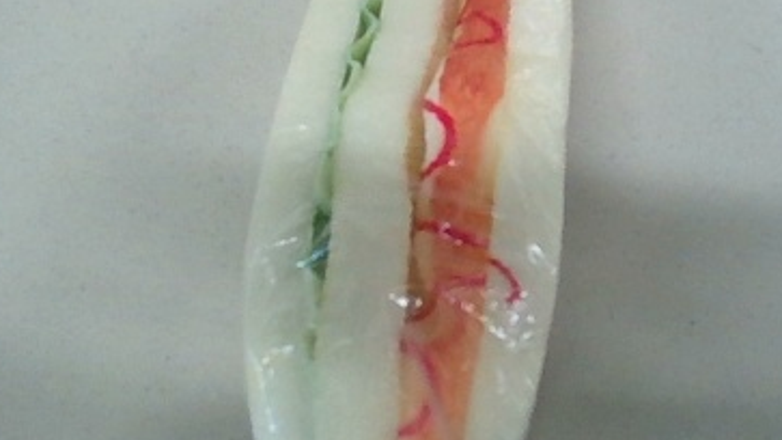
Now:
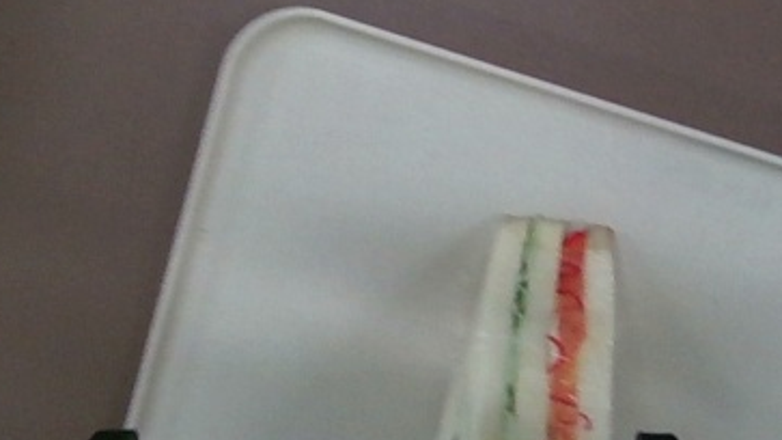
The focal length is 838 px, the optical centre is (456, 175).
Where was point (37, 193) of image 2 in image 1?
out of view
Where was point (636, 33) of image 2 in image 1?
out of view
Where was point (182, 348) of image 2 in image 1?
out of view
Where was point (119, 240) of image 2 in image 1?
out of view
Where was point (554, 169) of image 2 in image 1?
out of view
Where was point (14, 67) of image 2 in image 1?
out of view
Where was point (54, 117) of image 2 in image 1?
out of view
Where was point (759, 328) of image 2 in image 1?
out of view
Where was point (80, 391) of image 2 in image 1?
out of view
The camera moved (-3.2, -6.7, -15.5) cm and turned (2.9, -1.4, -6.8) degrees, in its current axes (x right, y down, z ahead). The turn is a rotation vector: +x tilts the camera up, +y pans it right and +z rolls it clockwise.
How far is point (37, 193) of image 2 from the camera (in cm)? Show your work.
Match in image 1: out of view, so can't triangulate
Depth by eye ≈ 36.3 cm
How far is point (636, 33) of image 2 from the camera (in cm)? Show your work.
Match in image 1: out of view, so can't triangulate
Depth by eye ≈ 34.5 cm
